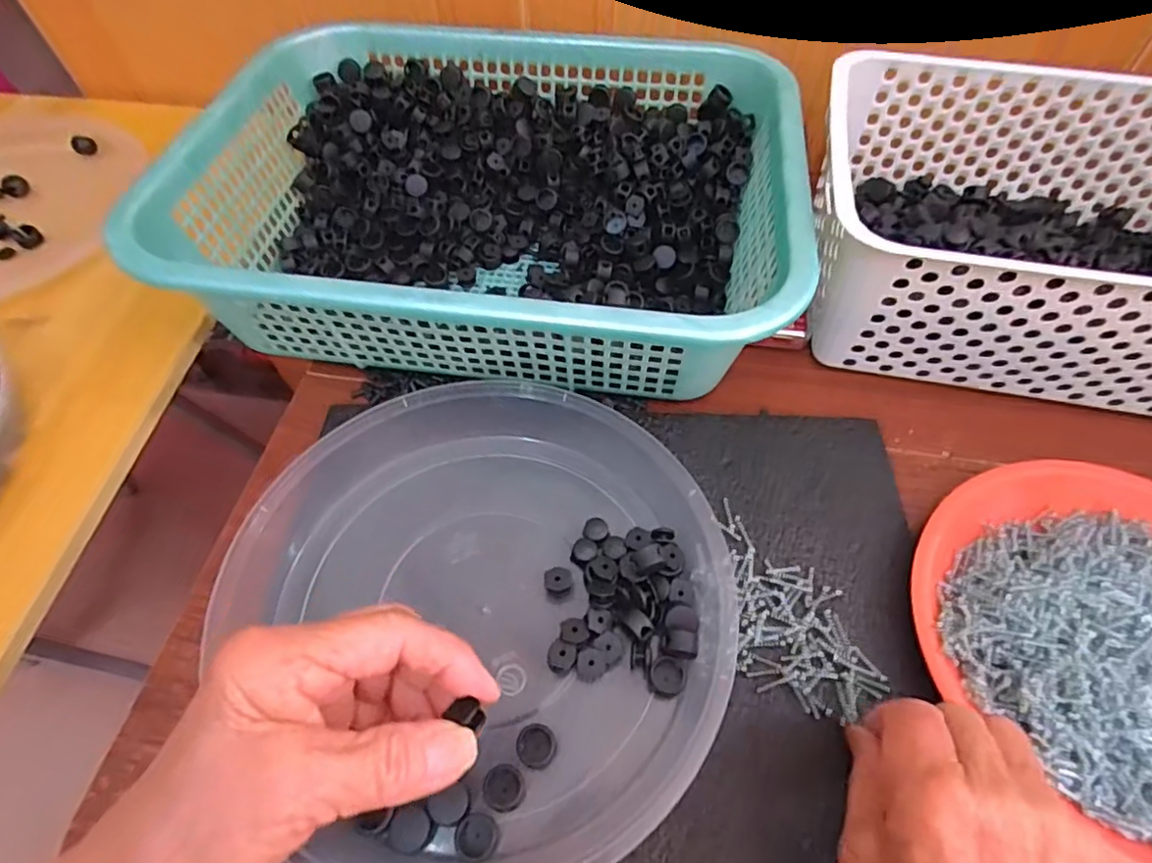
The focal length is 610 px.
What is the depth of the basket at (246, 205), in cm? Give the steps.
Endpoints: (106, 223), (821, 265)
Real span: about 48.4 cm
Span in pixels = sqrt((821 - 106)^2 + (265 - 223)^2) = 716 px
Depth = focal length * real span / span in pixels = 610 * 48.4 / 716 = 41.2 cm
